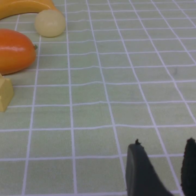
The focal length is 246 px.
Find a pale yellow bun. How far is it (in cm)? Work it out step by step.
Location: (50, 22)
Opposite edges: (34, 22), (65, 22)
Size in the image = 65 - 34 = 31 px
True size ≈ 5.5 cm
Distance = focal length × true size / size in the image = 246 × 5.5 / 31 = 43.6 cm
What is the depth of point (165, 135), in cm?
27.7
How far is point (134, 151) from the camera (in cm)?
10.1
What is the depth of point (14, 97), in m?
0.329
